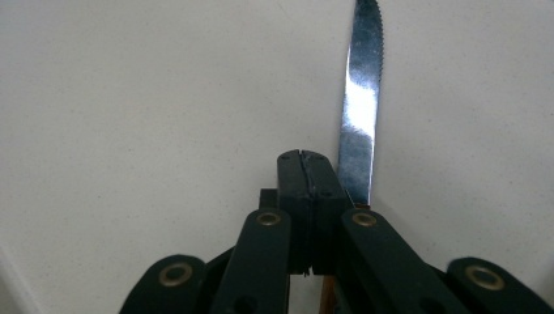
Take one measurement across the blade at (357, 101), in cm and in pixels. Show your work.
Actual size ≈ 1.4 cm
Edges: (343, 100), (377, 103)
Size in the image = √((377 − 343)² + (103 − 100)²) = 34 px
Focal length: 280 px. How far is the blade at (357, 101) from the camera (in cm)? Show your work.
Distance = focal length × actual size / size in the image = 280 × 1.4 / 34 = 11.5 cm
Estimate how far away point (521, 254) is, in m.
0.101
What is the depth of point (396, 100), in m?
0.121
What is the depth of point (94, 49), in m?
0.149
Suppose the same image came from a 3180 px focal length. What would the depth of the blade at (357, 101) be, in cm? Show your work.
Distance = focal length × actual size / size in the image = 3180 × 1.4 / 34 = 130.9 cm
